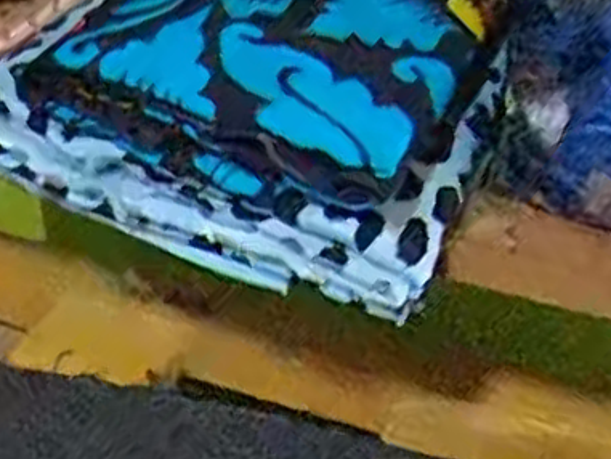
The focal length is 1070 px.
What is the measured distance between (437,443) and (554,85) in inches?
12.42

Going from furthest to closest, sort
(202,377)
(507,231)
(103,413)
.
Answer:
(202,377) → (103,413) → (507,231)

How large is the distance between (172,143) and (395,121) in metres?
0.08

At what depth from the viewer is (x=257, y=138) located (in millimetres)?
376

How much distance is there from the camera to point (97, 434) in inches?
24.16

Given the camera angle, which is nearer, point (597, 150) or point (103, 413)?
point (597, 150)

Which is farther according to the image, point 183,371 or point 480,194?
point 183,371

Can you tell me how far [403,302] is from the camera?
0.39 m

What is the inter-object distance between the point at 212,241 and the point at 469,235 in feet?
0.33

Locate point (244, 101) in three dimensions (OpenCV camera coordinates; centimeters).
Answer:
(-2.2, -4.5, 37.7)

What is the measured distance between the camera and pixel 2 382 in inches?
25.24

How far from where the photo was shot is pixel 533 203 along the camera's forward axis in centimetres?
43.0

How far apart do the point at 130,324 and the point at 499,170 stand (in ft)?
1.12

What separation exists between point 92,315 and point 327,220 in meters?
0.36

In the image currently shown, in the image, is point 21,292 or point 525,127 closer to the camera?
point 525,127

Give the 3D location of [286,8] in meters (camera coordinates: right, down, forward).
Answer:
(-0.008, -0.087, 0.422)

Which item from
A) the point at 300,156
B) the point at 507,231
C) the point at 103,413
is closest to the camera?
the point at 300,156

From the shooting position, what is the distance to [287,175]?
38.1cm

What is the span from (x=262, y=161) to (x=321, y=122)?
26 mm

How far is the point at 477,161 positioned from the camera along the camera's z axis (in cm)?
43.7

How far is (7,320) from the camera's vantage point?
721 mm

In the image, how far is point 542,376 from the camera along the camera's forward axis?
0.63 metres

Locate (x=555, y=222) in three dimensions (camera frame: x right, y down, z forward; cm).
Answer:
(9.5, -0.3, 41.9)
